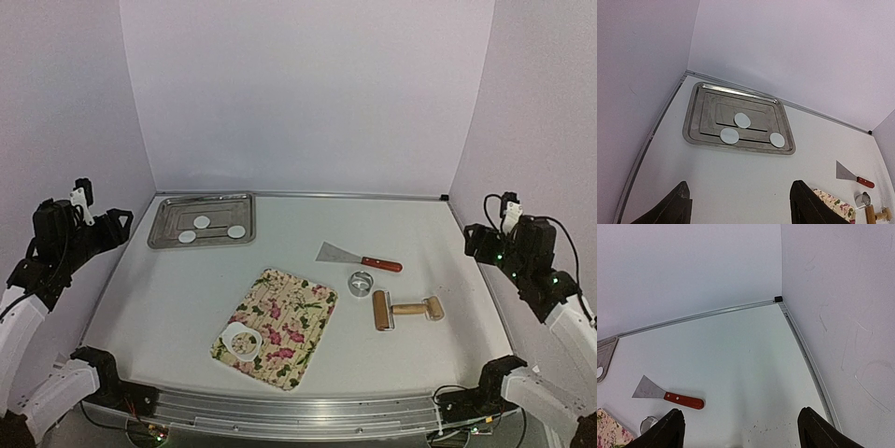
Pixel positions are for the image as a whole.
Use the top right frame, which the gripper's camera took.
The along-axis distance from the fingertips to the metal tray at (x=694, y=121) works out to 32.4 centimeters.
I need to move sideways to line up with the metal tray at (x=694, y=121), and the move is 13.8 centimeters to the left.
